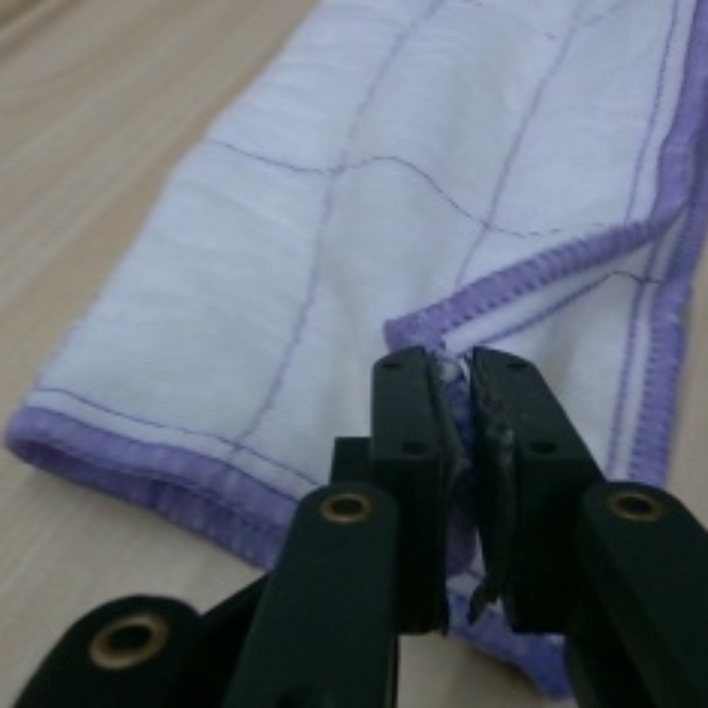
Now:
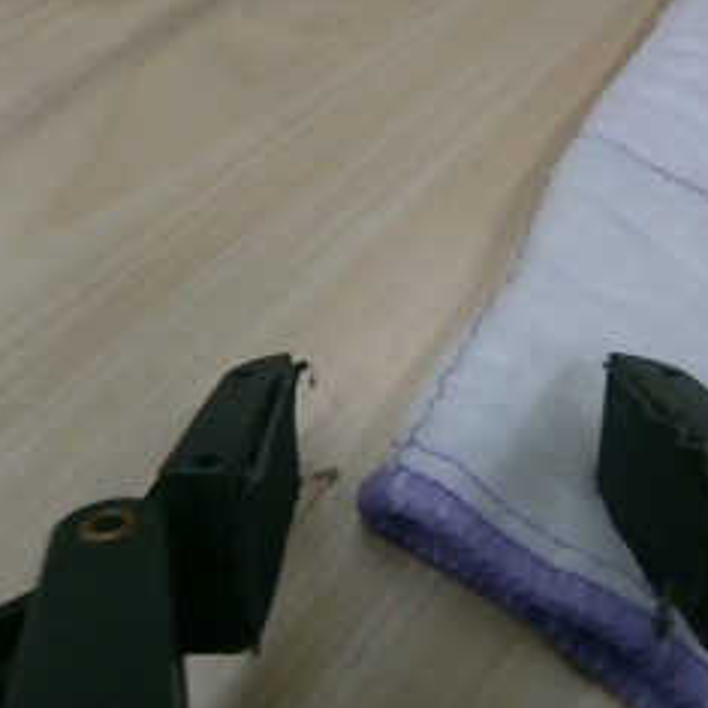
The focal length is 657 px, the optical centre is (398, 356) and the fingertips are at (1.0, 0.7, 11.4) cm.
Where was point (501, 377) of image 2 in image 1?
[109, 321]
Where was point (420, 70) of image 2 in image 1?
[101, 126]
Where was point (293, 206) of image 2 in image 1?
out of view
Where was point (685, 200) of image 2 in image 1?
[278, 175]
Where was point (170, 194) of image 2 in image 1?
out of view
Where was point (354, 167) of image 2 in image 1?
[39, 209]
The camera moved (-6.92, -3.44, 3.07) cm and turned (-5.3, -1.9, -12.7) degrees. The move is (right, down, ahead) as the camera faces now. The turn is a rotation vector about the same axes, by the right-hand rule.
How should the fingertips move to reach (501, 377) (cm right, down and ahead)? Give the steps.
Match in image 1: (109, 321)
Lens distortion: small
Corrected for the turn = (109, 321) rotated by (5.3, 1.9, 12.7) degrees = (152, 200)
Parallax in x = 152 - 501 = -349 px
Pixels from centre = 152 - 398 = -246 px
Depth = (focal length * move right - pixels from centre * move ahead) / parallax = (657 * (-6.92) - (-246) * 3.07) / (-349) = (-4546.44 - (-755.22)) / (-349) = -3791.22 / (-349) = 10.9 cm
Right of the camera = (x - centre x) * depth / focal length = (501 - 398) * 10.9 / 657 = 1.7 cm
Down from the camera = (y - centre y) * depth / focal length = (377 - 356) * 10.9 / 657 = 0.3 cm
Offset = (right, down, depth) - fingertips = (1.7, 0.3, 10.9) - (1.0, 0.7, 11.4) = (0.7, -0.4, -0.5) cm
If I closed now, would that point be between the fingertips? yes
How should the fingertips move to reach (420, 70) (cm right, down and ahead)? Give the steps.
Match in image 1: (101, 126)
Lens distortion: small
Corrected for the turn = (101, 126) rotated by (5.3, 1.9, 12.7) degrees = (181, -1)
Parallax in x = 181 - 420 = -239 px
Pixels from centre = 181 - 398 = -217 px
Depth = (focal length * move right - pixels from centre * move ahead) / parallax = (657 * (-6.92) - (-217) * 3.07) / (-239) = (-4546.44 - (-666.19)) / (-239) = -3880.25 / (-239) = 16.2 cm
Right of the camera = (x - centre x) * depth / focal length = (420 - 398) * 16.2 / 657 = 0.5 cm
Down from the camera = (y - centre y) * depth / focal length = (70 - 356) * 16.2 / 657 = -7.1 cm
Offset = (right, down, depth) - fingertips = (0.5, -7.1, 16.2) - (1.0, 0.7, 11.4) = (-0.5, -7.8, 4.8) cm
If I closed now, would that point be between the fingertips? no
